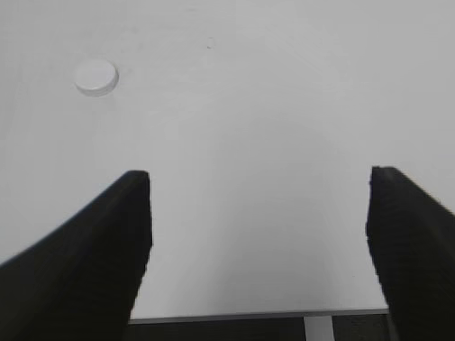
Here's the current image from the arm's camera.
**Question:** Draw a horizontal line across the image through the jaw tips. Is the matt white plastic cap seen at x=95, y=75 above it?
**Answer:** yes

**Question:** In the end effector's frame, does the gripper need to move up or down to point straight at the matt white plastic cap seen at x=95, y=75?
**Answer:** down

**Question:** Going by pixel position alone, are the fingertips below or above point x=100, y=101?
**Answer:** below

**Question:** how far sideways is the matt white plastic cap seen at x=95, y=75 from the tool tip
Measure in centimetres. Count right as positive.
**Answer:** -15.8

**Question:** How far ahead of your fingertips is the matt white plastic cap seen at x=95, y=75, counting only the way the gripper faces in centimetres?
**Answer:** 31.6

